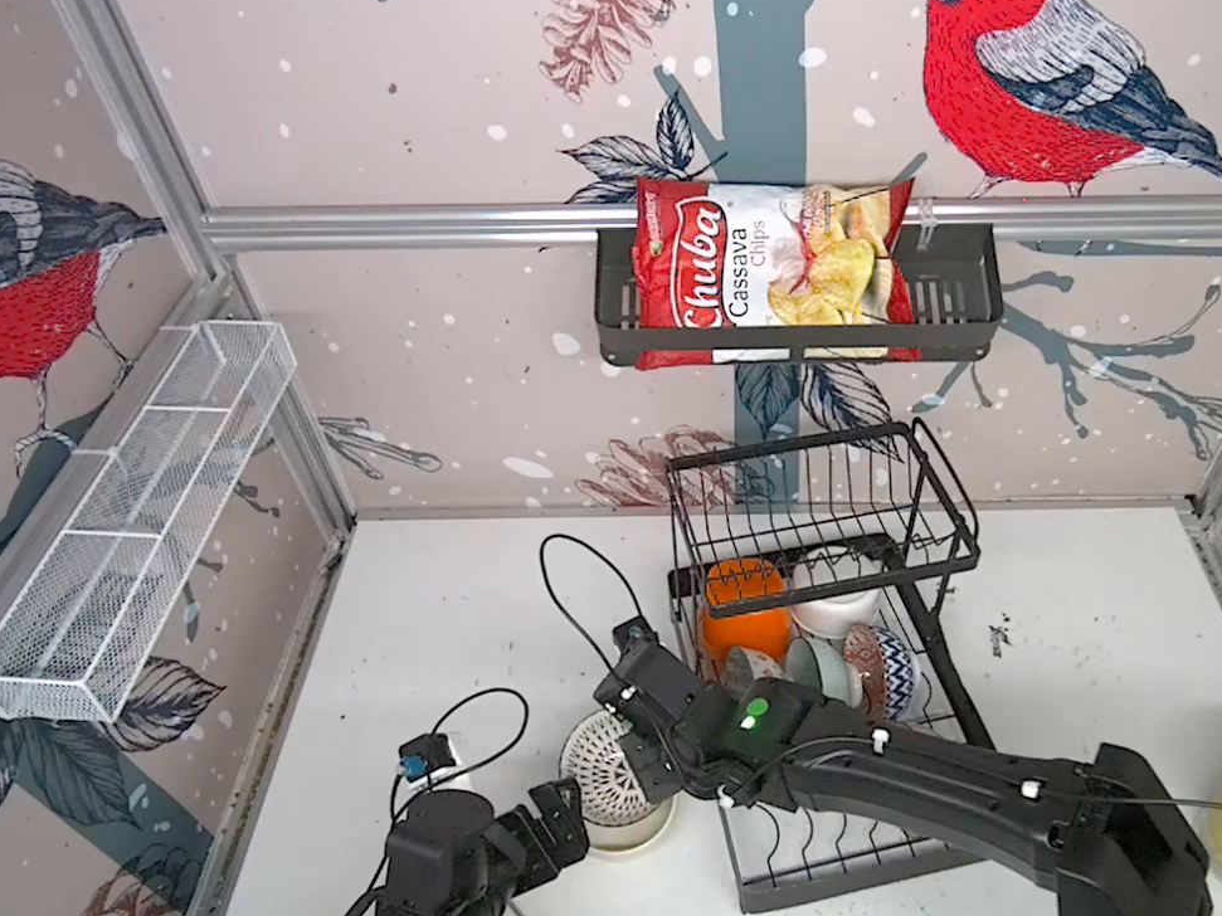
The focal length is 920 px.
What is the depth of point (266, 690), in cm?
111.8
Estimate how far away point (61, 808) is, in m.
0.774
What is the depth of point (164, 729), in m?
0.914
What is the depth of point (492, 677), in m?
1.066
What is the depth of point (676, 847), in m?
0.923
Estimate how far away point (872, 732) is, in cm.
57.1
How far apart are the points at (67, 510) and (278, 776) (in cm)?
36.7
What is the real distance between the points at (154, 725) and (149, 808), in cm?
7.9
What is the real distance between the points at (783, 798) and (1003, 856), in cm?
14.8
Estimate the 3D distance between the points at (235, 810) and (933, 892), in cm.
75.9
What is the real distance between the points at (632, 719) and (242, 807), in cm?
61.1
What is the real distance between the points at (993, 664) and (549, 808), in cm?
59.1
